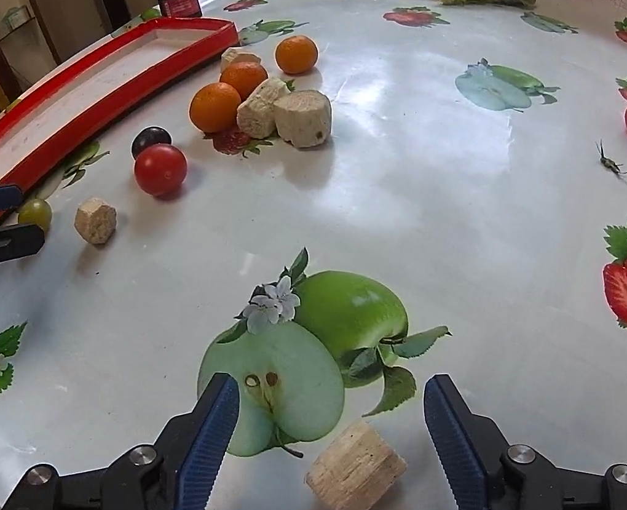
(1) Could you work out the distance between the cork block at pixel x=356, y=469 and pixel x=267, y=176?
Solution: 161 millimeters
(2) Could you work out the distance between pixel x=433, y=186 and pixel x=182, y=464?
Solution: 172 millimeters
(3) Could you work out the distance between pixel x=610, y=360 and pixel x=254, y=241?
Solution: 174 millimeters
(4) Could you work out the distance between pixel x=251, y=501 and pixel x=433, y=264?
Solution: 123 millimeters
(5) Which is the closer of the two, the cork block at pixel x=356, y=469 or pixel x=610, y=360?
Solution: the cork block at pixel x=356, y=469
